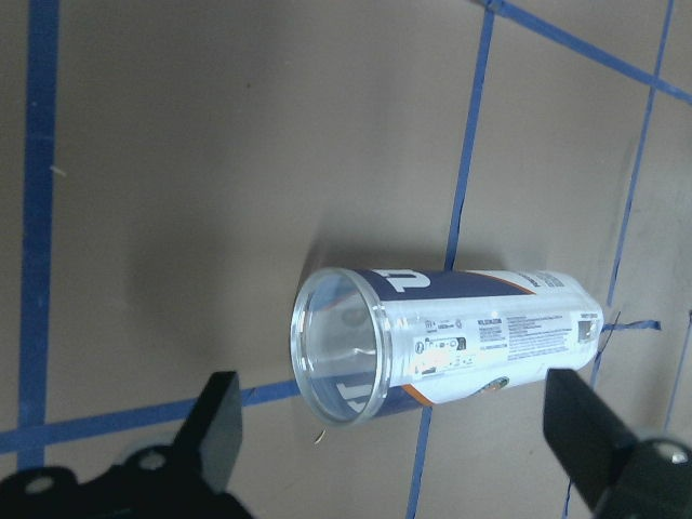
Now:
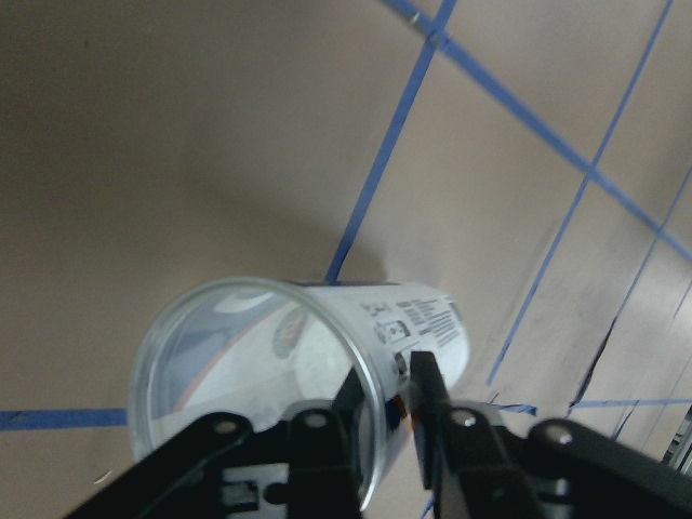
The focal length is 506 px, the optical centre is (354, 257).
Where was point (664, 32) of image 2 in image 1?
out of view
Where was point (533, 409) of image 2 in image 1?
[656, 323]
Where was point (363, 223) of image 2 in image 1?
[471, 179]
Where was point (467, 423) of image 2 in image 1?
on the gripper
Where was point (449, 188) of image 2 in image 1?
[533, 131]
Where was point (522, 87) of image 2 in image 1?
[575, 23]
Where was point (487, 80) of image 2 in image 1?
[543, 26]
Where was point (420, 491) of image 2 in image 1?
hidden
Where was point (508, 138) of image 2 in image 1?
[573, 72]
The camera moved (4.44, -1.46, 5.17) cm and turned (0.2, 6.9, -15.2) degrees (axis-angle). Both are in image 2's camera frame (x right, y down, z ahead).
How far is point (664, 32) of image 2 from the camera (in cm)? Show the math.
Match in image 1: out of view, so can't triangulate
Depth ~ 44.5 cm
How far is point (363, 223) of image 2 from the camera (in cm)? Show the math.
Match in image 1: (471, 179)
Lens distortion: small
Without the rotation = (471, 179) rotated by (-0.2, -6.9, 15.2) degrees = (425, 207)
Disparity in x = 425 - 363 = 62 px
Pixels from centre = 425 - 354 = 71 px
Depth = (focal length * move right - pixels from centre * move ahead) / disparity = (506 * 4.44 - 71 * 5.17) / 62 = (2246.64 - 367.07) / 62 = 1879.57 / 62 = 30.3 cm
